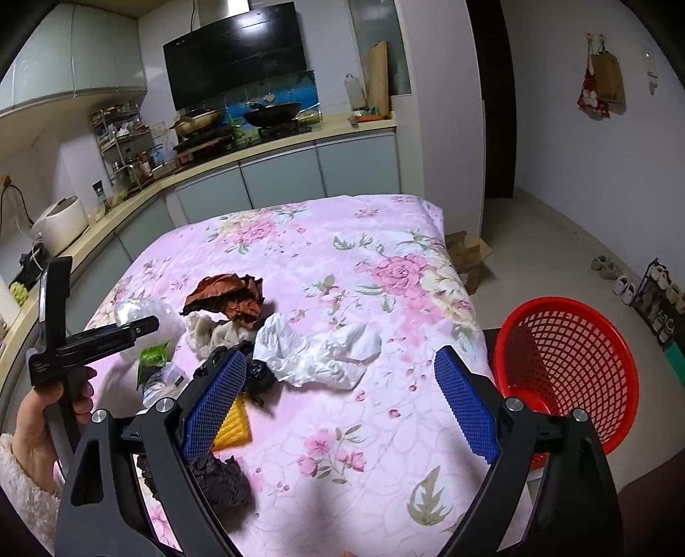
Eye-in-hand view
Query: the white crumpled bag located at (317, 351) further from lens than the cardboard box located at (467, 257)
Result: nope
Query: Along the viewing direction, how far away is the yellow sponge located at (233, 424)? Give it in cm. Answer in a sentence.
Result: In this image, the depth of the yellow sponge located at (233, 424) is roughly 18 centimetres.
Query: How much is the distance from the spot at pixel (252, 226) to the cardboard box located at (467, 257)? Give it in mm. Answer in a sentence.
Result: distance from the spot at pixel (252, 226) to the cardboard box located at (467, 257) is roughly 915 millimetres
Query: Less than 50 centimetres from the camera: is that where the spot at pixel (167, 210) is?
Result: nope
